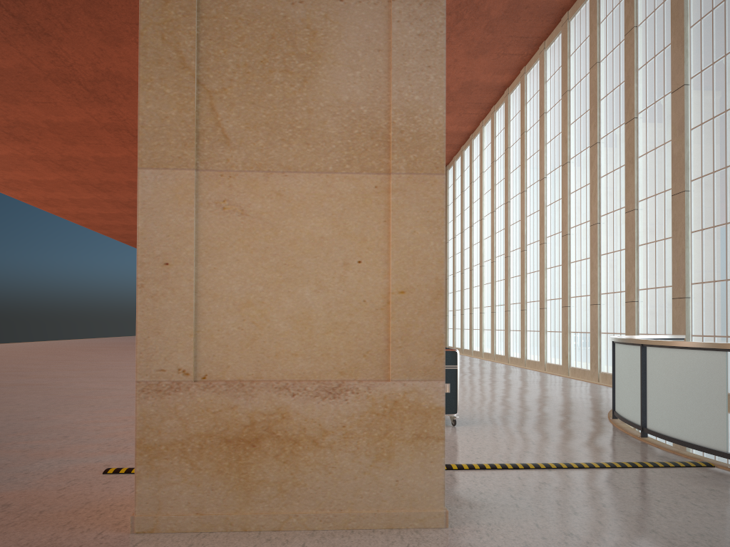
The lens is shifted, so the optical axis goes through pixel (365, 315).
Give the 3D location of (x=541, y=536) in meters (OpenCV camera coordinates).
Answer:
(1.68, 2.11, 6.00)

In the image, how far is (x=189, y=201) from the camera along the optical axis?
20.2 feet

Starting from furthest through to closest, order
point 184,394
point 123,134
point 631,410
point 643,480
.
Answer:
point 123,134 → point 631,410 → point 643,480 → point 184,394

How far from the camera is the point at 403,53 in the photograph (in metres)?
6.32

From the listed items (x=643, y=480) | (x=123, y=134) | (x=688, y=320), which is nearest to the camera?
(x=643, y=480)

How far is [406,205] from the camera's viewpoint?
630 cm

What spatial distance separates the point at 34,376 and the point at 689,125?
2503 centimetres

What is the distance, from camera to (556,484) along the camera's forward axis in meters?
7.96

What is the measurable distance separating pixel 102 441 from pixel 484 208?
3984 cm

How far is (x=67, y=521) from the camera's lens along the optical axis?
642 cm

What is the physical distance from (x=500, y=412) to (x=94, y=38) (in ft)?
102

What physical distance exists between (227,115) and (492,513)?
194 inches

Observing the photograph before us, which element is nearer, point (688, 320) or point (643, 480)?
point (643, 480)

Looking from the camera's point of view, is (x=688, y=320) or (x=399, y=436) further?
(x=688, y=320)

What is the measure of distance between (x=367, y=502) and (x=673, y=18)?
21906 millimetres

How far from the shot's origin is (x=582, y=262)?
29194 mm

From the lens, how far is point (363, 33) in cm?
633

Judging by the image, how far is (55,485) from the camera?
783cm

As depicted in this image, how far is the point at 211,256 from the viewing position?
6.19 metres

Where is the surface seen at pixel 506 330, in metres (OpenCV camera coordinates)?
(9.11, 1.03, 40.63)

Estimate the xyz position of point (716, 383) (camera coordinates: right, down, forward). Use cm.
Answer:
(511, 100, 917)

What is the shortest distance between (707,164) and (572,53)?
13.2 metres
